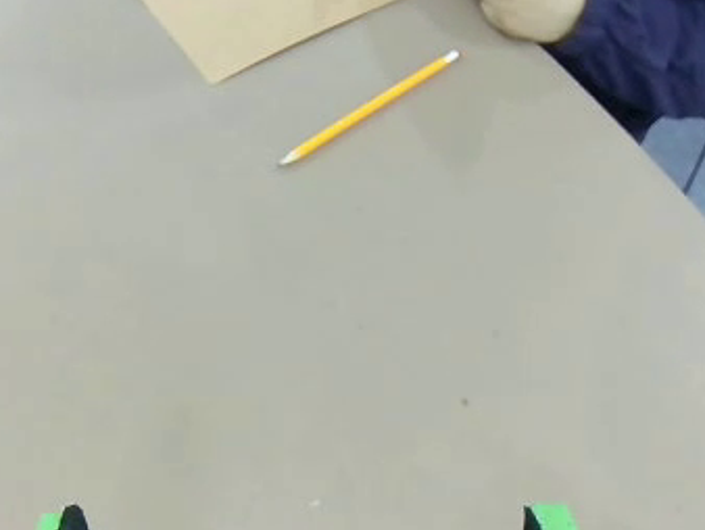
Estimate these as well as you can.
- Which is closer: the point at (69, 499), the point at (651, 7)?
(A) the point at (651, 7) (B) the point at (69, 499)
- B
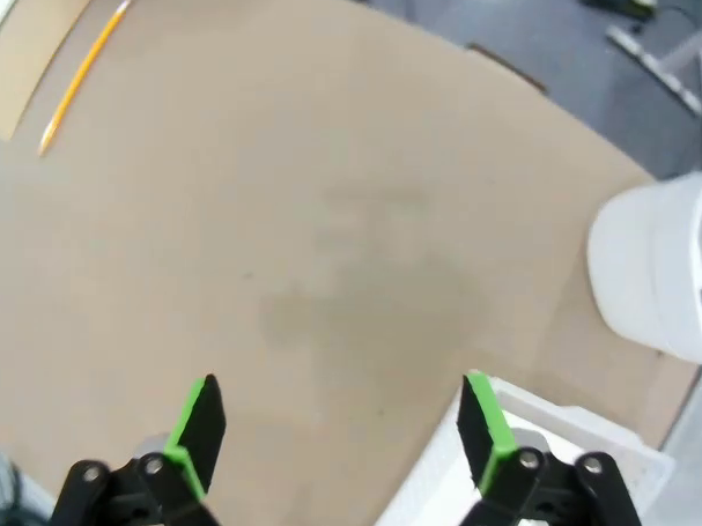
- Which is closer: the point at (663, 108), the point at (264, 7)?
(A) the point at (663, 108) (B) the point at (264, 7)
- B
